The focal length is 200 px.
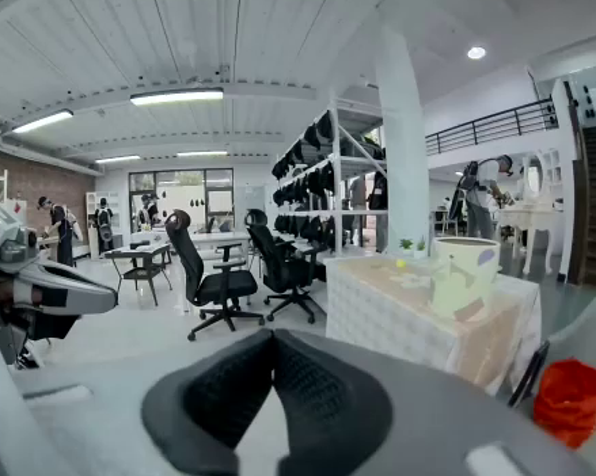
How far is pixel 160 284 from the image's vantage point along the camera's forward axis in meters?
2.70

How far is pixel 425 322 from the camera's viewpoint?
0.47 metres

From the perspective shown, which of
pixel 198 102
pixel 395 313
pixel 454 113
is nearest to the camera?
pixel 395 313

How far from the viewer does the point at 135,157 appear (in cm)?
368.4

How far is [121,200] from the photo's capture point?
12.479 feet

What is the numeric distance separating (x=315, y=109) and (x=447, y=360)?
11.678 feet

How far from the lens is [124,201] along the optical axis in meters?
3.83

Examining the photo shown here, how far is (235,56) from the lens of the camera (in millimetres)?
1809

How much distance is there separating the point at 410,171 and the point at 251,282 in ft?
4.93

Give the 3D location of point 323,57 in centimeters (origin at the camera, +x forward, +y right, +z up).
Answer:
(196.5, 36.2, 215.6)

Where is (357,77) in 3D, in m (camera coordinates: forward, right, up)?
(2.173, 0.809, 2.026)

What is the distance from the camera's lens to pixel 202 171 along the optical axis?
4.29 meters

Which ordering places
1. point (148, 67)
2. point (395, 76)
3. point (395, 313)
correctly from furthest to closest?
1. point (148, 67)
2. point (395, 76)
3. point (395, 313)

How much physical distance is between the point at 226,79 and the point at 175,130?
7.039 feet

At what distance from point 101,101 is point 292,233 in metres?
3.37

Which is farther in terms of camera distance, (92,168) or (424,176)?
(92,168)

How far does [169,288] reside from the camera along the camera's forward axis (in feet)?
8.49

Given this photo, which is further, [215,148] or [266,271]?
[215,148]

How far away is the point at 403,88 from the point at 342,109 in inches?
20.71

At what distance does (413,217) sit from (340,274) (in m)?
0.89

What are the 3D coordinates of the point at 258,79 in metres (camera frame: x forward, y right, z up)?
(2.329, -0.497, 2.184)

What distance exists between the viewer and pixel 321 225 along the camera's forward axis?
1.74 metres

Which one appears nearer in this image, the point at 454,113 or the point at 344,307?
the point at 344,307
